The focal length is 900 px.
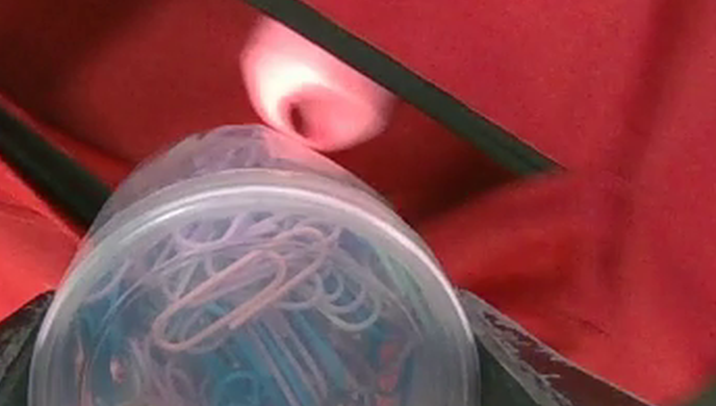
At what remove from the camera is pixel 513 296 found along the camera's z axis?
0.227 meters

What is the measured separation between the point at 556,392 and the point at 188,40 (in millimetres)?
201

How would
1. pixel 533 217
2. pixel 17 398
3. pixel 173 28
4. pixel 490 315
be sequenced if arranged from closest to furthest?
pixel 17 398
pixel 490 315
pixel 533 217
pixel 173 28

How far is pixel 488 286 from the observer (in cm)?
22.7

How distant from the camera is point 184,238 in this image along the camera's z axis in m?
0.114

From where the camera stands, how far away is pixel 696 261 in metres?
0.240

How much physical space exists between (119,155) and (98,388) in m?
0.163

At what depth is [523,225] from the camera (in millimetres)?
222

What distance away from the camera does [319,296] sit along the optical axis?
4.57 inches

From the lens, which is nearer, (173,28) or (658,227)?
(658,227)

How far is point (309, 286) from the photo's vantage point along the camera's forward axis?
0.116 m

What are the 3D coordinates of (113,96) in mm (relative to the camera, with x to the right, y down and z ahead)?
(-76, -33, 272)

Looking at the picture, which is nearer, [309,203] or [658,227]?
[309,203]

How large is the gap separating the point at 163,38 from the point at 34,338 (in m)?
0.174

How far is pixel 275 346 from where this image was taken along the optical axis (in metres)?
0.116

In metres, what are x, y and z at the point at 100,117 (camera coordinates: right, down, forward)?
(-0.080, -0.026, 0.271)

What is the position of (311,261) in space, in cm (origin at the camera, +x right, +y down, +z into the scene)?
(-0.6, 0.7, 11.6)

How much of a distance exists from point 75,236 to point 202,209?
13.5 cm

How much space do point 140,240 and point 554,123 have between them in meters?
0.141

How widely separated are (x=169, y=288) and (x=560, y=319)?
0.135 m

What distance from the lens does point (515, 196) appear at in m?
0.225

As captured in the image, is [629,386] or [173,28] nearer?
[629,386]

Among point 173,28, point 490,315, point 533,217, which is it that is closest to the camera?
point 490,315
